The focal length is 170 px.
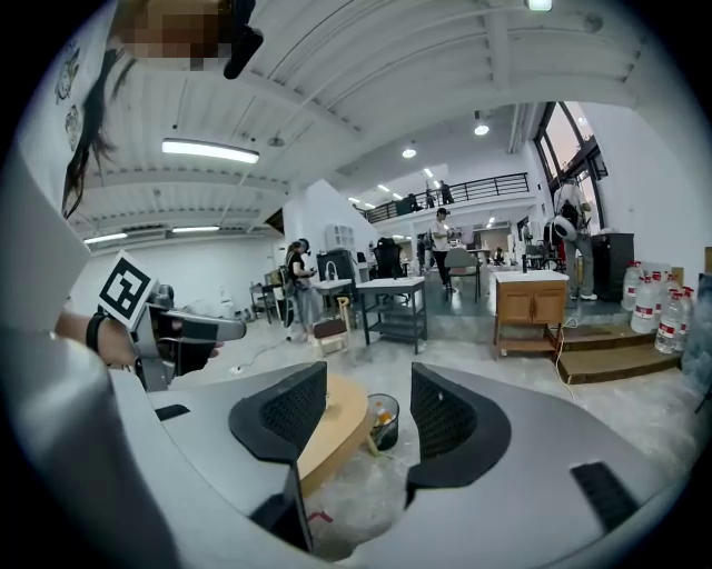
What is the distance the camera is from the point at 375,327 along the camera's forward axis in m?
2.181

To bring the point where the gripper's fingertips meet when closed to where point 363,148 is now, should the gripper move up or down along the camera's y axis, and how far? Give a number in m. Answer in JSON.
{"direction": "up", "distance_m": 1.982}

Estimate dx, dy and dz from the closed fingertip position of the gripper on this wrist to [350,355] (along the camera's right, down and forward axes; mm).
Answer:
(-151, 775, 1758)

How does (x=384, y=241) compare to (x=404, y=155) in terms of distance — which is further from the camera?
(x=404, y=155)

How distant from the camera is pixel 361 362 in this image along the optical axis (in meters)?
1.688

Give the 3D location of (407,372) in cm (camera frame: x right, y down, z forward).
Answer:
(39.5, 81.4, 141.0)

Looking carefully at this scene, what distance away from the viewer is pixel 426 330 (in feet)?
6.290

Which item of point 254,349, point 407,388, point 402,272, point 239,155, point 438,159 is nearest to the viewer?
point 407,388

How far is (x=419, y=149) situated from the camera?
536.1 cm

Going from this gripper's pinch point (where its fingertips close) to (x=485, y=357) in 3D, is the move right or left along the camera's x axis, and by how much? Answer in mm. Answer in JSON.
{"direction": "right", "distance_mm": 1182}

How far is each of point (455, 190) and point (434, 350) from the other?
6.965 meters

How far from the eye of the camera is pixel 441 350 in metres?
1.661

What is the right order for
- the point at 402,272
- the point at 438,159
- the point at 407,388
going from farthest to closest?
the point at 438,159 → the point at 402,272 → the point at 407,388

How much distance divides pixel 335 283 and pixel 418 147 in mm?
6580

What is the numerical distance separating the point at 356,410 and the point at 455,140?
26.238 ft

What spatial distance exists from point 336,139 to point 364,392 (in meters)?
2.916

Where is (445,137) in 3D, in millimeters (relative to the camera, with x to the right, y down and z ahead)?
(3021, -5499, 4706)

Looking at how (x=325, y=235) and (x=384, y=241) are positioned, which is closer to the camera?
(x=384, y=241)

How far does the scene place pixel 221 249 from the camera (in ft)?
14.138

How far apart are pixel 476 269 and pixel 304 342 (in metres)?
2.717

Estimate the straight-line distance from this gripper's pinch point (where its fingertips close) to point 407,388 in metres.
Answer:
1.400

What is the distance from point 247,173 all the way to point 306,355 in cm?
286.6

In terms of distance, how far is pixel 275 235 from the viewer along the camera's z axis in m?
5.491

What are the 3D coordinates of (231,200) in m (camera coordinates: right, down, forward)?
(-2.792, -1.764, 2.779)

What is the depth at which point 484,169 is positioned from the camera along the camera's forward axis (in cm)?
496.2

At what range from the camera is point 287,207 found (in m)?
3.446

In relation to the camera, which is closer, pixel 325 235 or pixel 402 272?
pixel 402 272
